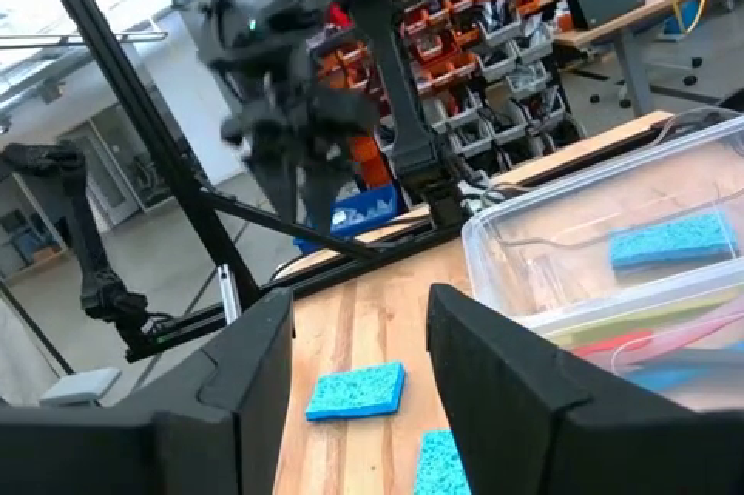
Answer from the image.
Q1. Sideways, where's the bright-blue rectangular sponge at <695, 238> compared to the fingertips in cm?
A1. 31.2 cm to the right

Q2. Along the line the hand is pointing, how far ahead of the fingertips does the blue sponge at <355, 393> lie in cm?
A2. About 33.0 cm

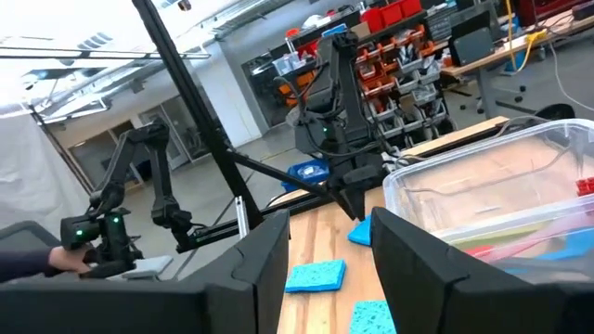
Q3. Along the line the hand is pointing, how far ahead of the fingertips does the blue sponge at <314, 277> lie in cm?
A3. About 32.6 cm

